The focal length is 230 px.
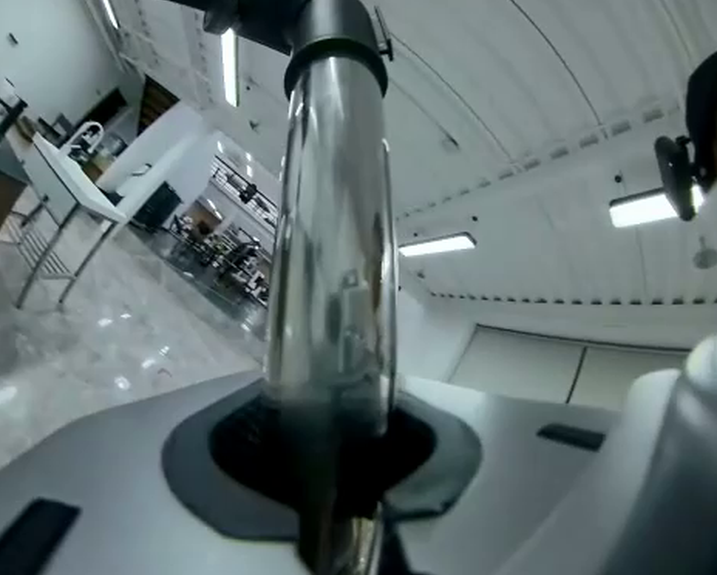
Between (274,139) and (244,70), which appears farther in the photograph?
(274,139)

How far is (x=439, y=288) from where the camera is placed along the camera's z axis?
4.146 m

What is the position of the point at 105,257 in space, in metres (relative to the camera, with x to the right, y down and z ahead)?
(-2.962, -0.263, 1.787)

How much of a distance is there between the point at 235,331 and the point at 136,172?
3342 mm

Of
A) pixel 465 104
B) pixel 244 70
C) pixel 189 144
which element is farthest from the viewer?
pixel 189 144

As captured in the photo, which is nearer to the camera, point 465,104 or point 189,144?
point 465,104

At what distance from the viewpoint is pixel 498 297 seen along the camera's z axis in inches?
128.59

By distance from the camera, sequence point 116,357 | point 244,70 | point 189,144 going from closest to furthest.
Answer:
point 116,357 < point 244,70 < point 189,144

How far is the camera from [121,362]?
3.430 feet

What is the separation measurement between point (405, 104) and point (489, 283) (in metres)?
2.515

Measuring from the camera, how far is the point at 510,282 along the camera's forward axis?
2.805m

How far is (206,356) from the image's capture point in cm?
217.8

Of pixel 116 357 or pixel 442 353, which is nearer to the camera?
pixel 116 357

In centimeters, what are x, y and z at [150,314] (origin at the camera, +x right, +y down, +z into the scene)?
(-211.0, 35.3, 185.0)

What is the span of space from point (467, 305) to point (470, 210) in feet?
6.900

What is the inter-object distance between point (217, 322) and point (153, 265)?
4.369 ft

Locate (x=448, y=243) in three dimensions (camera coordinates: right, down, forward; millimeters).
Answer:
(930, -431, 2354)

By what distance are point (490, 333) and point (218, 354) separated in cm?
373.5

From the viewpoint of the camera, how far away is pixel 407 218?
9.501 feet

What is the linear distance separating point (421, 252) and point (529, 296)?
1540mm

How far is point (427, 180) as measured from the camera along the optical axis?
221.3cm

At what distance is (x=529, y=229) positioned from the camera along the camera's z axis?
77.82 inches

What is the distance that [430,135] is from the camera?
1724 mm
